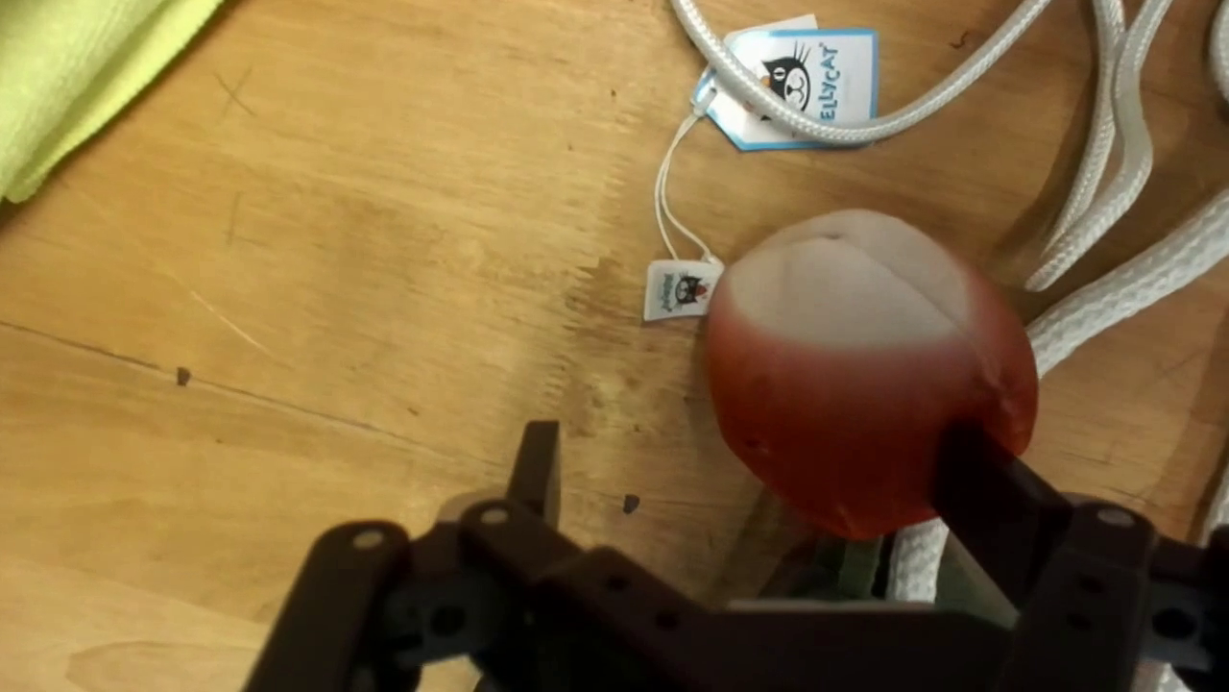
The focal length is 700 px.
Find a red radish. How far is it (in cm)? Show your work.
Pixel: (868, 339)
Edge pixels: (739, 457), (986, 279)
Span in the image = sqrt((986 - 739)^2 + (457 - 279)^2) = 304 px
Real span ≈ 6.9 cm
Depth = focal length * real span / span in the image = 700 * 6.9 / 304 = 15.9 cm
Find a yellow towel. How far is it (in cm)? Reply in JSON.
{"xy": [87, 49], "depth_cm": 19.8}
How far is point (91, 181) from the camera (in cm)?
22.7
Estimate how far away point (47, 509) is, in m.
0.244
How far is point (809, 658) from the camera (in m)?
0.084
